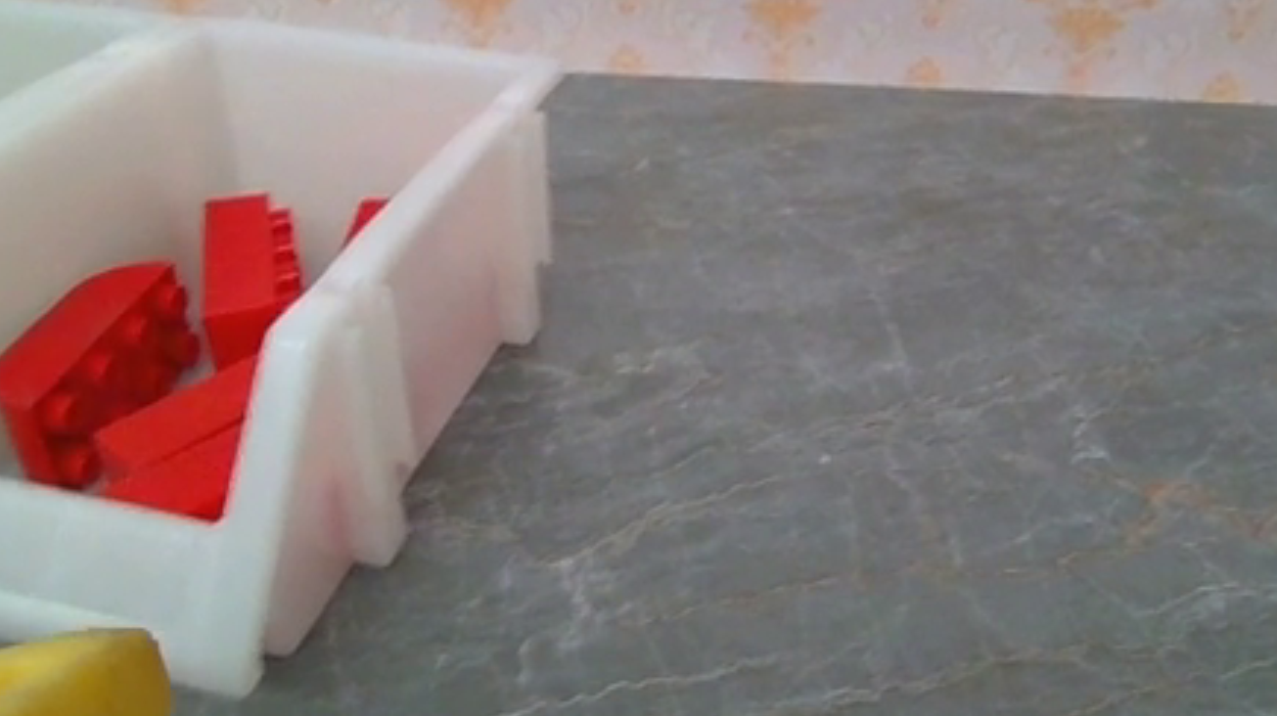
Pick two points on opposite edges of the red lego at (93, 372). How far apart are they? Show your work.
True size ≈ 5.7 cm
Edges: (15, 446), (184, 288)
Size in pixels = √((184 - 15)² + (446 - 288)²) = 231 px
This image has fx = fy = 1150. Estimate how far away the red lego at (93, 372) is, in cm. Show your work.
Depth = focal length · true size / size in pixels = 1150 · 5.7 / 231 = 28.4 cm
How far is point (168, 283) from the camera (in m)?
0.30
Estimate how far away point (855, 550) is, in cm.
27.9
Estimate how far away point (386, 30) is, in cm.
54.4
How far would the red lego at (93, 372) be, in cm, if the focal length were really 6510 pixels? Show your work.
Depth = focal length · true size / size in pixels = 6510 · 5.7 / 231 = 160.6 cm
